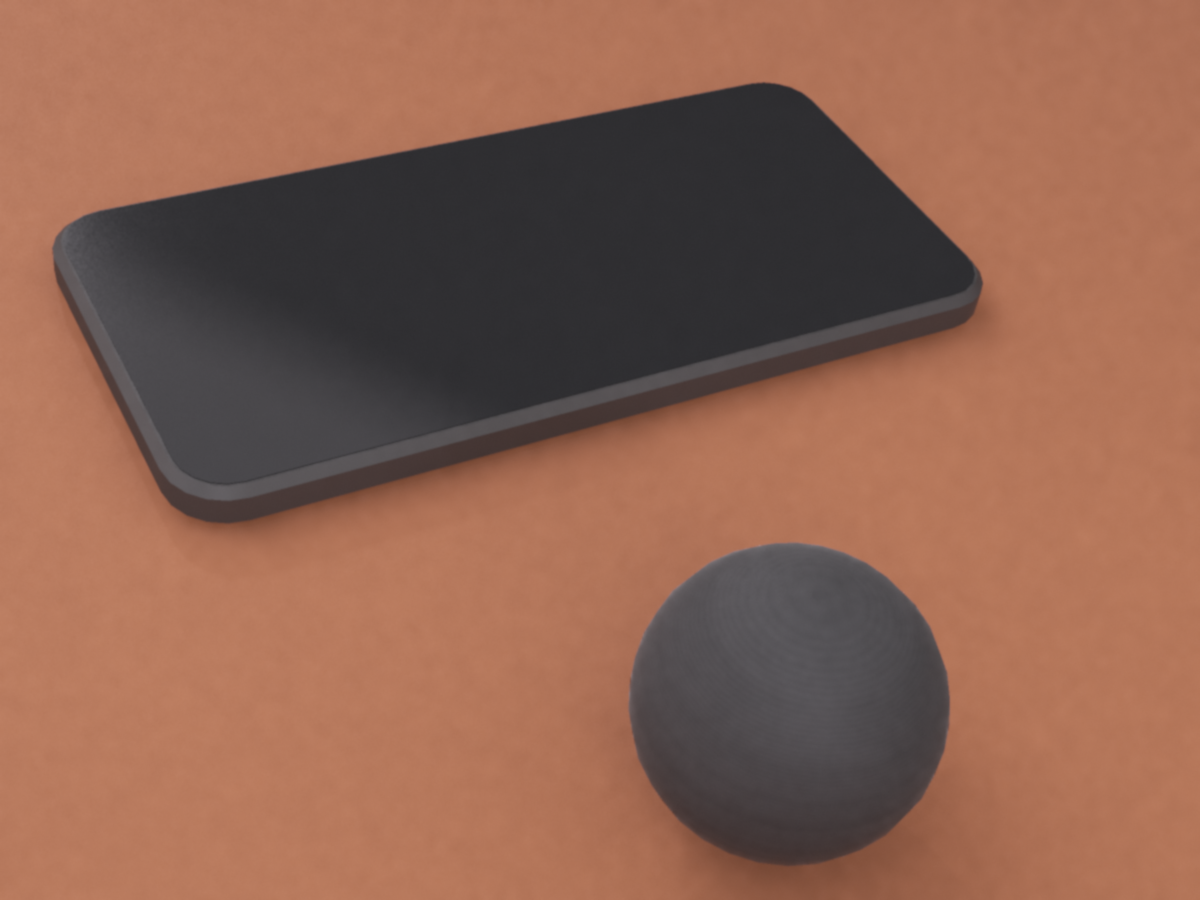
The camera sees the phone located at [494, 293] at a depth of 13.0 inches.
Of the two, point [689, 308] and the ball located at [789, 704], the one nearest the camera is the ball located at [789, 704].
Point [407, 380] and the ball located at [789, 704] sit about 4.1 inches from each other.
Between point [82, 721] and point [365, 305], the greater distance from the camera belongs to point [365, 305].
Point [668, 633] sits 9.7 inches from the camera.
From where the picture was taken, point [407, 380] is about 12.3 inches away.
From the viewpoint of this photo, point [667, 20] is 16.6 inches away.
